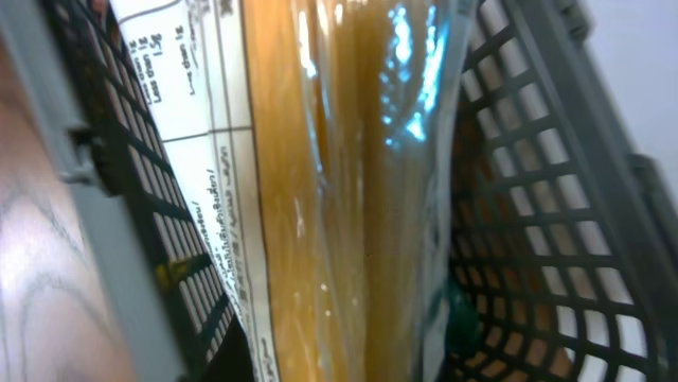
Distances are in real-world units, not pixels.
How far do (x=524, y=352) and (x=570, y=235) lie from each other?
0.116 metres

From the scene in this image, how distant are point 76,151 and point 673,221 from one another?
13.11 inches

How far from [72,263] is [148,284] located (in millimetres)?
296

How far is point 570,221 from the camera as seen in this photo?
26.0 centimetres

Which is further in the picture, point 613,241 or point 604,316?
point 604,316

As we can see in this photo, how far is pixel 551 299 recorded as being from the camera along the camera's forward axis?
0.979 feet

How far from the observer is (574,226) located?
25.9 centimetres

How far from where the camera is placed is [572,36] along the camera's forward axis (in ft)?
0.727

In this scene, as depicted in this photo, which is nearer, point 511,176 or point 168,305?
point 168,305

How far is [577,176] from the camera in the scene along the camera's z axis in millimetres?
245

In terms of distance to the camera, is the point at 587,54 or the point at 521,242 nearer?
the point at 587,54

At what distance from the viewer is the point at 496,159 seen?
0.298 m

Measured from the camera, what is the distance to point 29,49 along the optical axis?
134 mm

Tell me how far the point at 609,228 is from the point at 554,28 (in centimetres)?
14.3

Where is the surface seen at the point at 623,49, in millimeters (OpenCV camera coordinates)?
(285, -139, 338)

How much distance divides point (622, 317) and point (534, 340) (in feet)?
0.250

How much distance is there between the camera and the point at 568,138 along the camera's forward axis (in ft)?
0.789

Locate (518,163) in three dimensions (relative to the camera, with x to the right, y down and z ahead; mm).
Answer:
(150, -21, 281)

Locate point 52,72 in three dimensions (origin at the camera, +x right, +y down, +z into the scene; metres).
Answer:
(-0.112, -0.046, 0.134)

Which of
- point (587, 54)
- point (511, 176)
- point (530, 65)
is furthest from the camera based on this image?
point (511, 176)

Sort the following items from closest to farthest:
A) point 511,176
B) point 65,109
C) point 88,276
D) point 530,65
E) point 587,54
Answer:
point 65,109 → point 587,54 → point 530,65 → point 511,176 → point 88,276

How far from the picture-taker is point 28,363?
0.331 metres

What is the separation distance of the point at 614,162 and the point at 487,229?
12.8 centimetres
